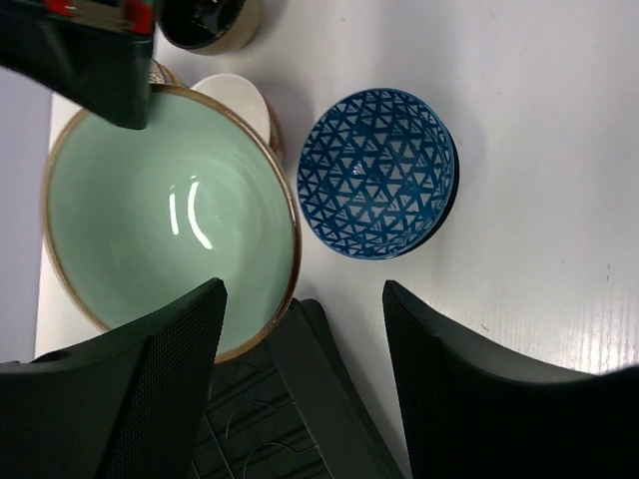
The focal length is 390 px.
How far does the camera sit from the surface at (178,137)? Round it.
About 7 in
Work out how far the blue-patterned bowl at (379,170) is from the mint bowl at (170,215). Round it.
About 7 in
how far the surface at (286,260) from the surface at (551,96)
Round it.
About 10 in
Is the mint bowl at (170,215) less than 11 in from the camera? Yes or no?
Yes
